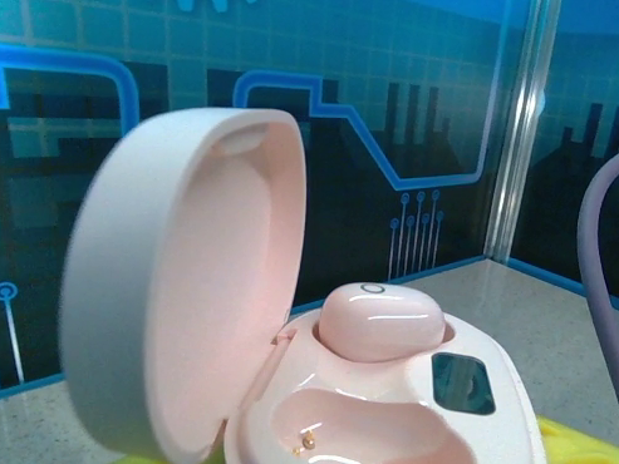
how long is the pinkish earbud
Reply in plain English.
About 2.2 centimeters, I think.
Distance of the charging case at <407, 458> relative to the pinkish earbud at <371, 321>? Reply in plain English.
Best guess: 2.4 centimeters.
